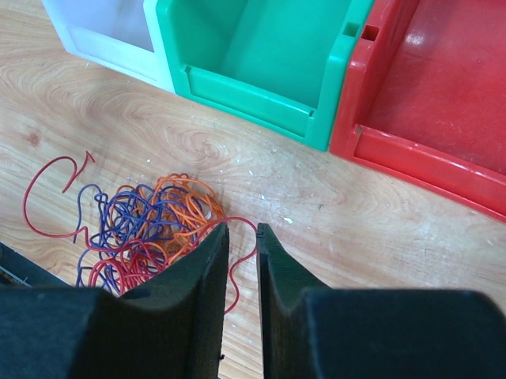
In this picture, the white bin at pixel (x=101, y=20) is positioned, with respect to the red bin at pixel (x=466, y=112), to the left.
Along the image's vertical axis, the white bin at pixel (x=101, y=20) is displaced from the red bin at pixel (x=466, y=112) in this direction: up.
